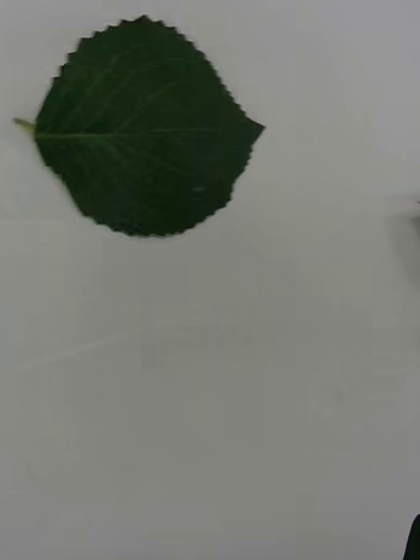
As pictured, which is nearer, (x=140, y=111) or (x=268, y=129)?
(x=140, y=111)

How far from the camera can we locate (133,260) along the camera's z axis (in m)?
0.217

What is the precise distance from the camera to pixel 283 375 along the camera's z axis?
8.83 inches

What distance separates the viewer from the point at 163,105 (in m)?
0.204

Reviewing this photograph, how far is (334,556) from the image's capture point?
0.705 ft

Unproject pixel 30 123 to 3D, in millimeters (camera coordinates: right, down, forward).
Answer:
(-82, -72, 217)

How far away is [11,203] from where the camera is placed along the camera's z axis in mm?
208

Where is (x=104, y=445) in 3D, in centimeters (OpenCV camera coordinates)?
(-4.5, 7.2, 20.0)

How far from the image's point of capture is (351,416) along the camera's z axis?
0.751 feet

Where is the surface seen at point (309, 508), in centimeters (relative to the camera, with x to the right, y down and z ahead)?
(4.6, 10.6, 21.6)

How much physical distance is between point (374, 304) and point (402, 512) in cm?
10.2

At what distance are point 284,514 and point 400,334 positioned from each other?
0.347ft

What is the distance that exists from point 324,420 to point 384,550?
68mm

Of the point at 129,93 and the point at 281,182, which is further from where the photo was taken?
the point at 281,182

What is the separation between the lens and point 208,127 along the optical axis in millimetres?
220

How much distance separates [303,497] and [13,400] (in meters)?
0.137

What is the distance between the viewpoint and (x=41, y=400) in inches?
7.74

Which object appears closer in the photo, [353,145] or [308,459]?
[308,459]

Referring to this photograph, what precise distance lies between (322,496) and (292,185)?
0.152 metres

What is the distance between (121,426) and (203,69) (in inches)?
6.41

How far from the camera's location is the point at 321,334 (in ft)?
0.763
